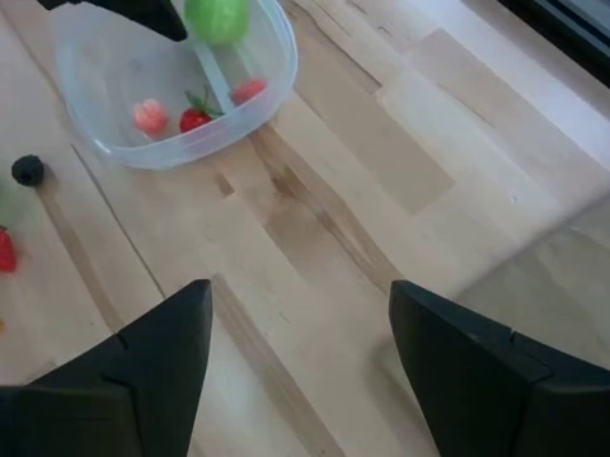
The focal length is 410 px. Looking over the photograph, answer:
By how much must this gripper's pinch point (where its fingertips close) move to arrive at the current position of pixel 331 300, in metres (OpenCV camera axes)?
(0.016, 0.031, 0.178)

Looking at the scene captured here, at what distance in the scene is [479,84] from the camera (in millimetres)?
337

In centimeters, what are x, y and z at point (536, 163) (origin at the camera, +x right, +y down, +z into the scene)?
(16.9, -4.8, 31.4)

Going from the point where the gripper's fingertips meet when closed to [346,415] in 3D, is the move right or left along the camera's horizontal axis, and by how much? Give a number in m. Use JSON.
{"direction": "right", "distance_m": 0.024}

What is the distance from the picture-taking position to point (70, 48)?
361mm

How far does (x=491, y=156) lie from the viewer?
1.042 feet

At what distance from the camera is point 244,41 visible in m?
0.357

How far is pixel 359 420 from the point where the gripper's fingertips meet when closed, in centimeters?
18.6

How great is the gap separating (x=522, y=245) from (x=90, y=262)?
312 millimetres

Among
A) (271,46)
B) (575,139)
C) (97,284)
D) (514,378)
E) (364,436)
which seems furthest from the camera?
(271,46)

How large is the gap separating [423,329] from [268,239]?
21.9 cm

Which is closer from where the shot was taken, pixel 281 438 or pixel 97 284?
pixel 281 438

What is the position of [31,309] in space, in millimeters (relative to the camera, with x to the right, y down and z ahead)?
(-204, 60, 290)

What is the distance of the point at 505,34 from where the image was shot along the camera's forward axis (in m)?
0.352

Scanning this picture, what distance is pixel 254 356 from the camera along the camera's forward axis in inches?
10.86

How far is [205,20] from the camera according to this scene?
0.322m

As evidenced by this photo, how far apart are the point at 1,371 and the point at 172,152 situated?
19.9 centimetres

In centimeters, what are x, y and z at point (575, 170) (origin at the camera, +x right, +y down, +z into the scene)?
(19.4, -4.2, 31.1)

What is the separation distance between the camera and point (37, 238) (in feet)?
1.010

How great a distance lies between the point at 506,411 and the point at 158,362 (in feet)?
0.181

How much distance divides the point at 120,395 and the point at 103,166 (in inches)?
12.48

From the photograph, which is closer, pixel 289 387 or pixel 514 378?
pixel 514 378

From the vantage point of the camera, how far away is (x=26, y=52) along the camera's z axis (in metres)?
0.370

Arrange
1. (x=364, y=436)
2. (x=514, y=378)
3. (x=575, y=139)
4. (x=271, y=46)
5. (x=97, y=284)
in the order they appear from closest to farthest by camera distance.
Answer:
(x=514, y=378) → (x=364, y=436) → (x=97, y=284) → (x=575, y=139) → (x=271, y=46)

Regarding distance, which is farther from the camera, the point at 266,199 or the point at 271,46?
the point at 271,46

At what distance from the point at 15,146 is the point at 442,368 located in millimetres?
388

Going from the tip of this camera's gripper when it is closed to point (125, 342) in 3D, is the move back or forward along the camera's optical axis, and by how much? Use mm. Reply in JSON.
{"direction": "back", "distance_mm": 42}
